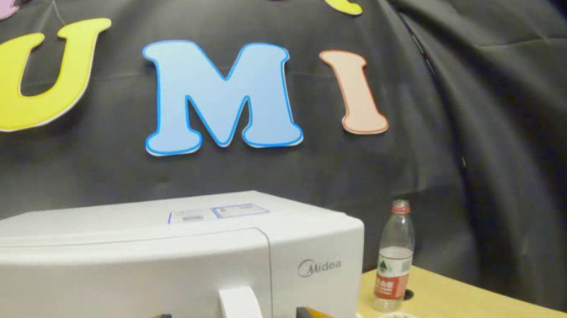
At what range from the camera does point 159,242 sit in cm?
14.6

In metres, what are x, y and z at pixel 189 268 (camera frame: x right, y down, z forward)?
(-0.053, 0.073, 0.138)

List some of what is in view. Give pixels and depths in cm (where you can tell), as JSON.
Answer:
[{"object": "clear water bottle", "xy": [393, 256]}, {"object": "white microwave oven", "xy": [91, 299], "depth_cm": 11.2}]

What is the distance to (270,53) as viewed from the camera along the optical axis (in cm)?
68.8

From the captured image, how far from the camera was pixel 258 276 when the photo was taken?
151 mm

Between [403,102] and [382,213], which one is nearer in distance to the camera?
[382,213]

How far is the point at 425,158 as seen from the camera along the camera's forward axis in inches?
33.58

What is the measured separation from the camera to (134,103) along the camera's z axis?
0.51m

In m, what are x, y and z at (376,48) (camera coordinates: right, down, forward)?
(0.369, -0.480, 0.908)

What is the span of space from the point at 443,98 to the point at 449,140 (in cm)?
20.9

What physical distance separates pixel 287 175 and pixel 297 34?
1.638 feet

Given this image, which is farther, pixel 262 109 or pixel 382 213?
pixel 382 213

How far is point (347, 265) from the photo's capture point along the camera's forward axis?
0.17 m

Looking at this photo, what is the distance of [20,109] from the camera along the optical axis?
36.8cm

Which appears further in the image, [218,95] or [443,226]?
[443,226]

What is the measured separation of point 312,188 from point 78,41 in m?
0.72

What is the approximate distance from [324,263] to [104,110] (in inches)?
21.43

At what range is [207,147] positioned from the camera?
0.57 m
